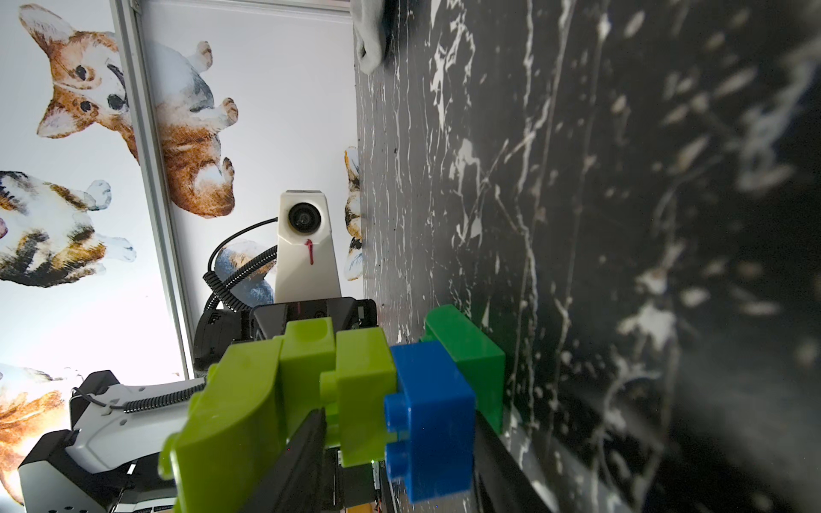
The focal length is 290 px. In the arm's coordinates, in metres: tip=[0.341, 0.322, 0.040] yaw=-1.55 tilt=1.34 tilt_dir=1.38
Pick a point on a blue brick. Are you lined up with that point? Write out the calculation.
Blue brick: pixel (426, 417)
Spot straight below the gripper: (400, 424)
Error right in the image ≈ 0.018 m
Error up in the image ≈ 0.017 m
Image right, in the arm's axes = (cos(yaw), sin(yaw)) = (cos(-1.55), sin(-1.55)) = (0.021, -1.000)
Image up, in the arm's axes = (-sin(yaw), cos(yaw)) = (1.000, 0.021)
Move = error right × image right + error up × image up = 0.018 × (0.021, -1.000) + 0.017 × (1.000, 0.021) = (0.017, -0.018) m
Goal = tip + move = (0.341, 0.322) + (0.017, -0.018) = (0.358, 0.304) m
Distance to move = √(0.017² + (-0.018)²) = 0.025 m
Lined up (within 0.02 m)? 0.025 ≥ 0.02, so no
